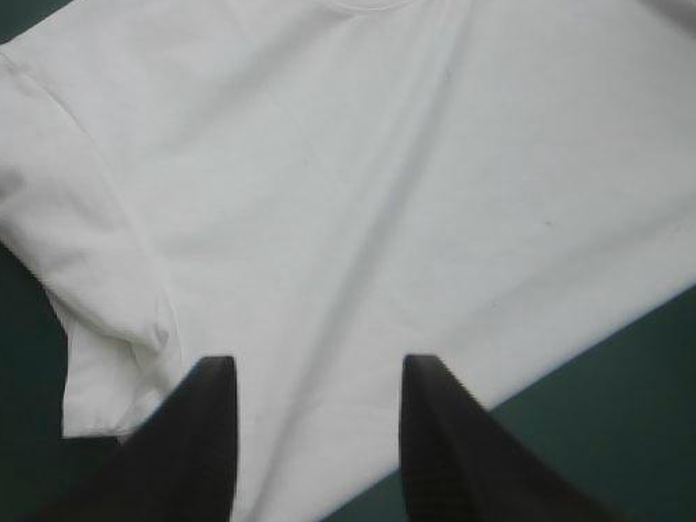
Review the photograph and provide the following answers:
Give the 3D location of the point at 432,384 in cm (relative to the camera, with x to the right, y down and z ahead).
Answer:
(1.3, 1.8, 10.5)

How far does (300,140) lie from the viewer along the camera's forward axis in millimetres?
395

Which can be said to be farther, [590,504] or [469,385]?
[469,385]

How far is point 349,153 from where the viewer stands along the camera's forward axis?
1.305 ft

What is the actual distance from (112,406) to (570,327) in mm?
248

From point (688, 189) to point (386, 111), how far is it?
0.19m

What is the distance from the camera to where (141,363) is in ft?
1.13

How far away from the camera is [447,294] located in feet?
1.27

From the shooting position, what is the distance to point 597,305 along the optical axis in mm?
398

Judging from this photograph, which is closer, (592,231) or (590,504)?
(590,504)

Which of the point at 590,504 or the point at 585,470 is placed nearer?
the point at 590,504

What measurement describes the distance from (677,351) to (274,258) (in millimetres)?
231

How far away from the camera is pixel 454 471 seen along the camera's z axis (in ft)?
0.28

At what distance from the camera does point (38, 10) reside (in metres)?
0.39

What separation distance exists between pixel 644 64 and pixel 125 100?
32.3 cm

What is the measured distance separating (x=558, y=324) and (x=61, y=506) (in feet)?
1.15

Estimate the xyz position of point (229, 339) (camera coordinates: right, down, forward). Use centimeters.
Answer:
(-6.2, 4.1, 35.9)

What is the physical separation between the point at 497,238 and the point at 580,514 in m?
0.33

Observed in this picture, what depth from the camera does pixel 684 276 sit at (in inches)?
16.12

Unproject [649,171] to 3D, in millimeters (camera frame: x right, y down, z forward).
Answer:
(182, -55, 424)

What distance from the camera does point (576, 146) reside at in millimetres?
421
